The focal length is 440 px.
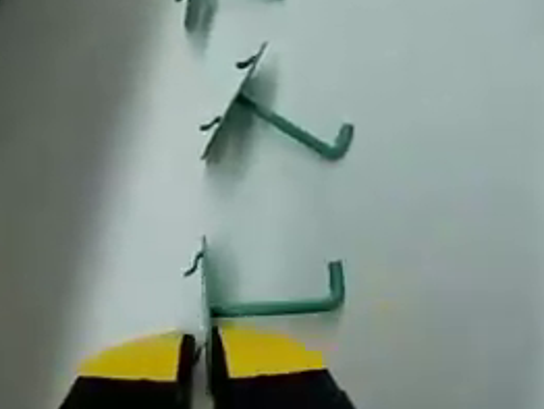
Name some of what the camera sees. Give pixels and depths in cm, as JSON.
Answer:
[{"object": "white table", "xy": [480, 140], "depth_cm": 15.4}]

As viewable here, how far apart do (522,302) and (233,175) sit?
0.374 feet

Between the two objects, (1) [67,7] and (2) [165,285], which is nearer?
(2) [165,285]

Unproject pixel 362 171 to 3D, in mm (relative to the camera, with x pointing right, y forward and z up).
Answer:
(31, 148, 11)

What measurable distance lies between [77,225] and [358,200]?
0.307ft

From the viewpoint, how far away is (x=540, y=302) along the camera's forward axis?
0.452 ft

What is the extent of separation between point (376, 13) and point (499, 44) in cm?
5.9

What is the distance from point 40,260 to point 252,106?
91 millimetres

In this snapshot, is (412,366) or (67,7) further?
(67,7)

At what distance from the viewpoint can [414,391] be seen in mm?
129

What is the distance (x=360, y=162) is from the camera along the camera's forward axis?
149 mm

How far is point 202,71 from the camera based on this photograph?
15.6 centimetres

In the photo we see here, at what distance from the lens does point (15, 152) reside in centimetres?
14.3

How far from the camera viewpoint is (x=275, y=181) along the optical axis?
145 millimetres

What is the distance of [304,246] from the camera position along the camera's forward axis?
0.140m

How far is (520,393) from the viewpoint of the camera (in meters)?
0.128

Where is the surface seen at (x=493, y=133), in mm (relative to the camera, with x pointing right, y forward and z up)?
(87, 155, 23)
